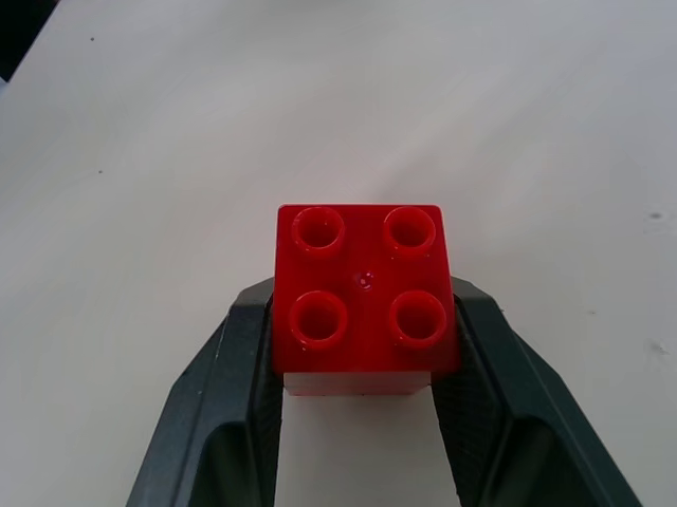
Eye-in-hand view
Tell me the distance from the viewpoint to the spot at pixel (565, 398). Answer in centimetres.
Roughly 6.0 cm.
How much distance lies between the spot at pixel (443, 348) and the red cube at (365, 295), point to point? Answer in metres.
Roughly 0.016 m.
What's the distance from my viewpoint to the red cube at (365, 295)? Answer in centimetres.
Roughly 7.2 cm.
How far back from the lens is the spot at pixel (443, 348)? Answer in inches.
Roughly 2.7 in.
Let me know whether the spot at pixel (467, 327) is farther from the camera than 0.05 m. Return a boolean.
True
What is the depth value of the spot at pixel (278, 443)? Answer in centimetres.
Roughly 7.6 cm.
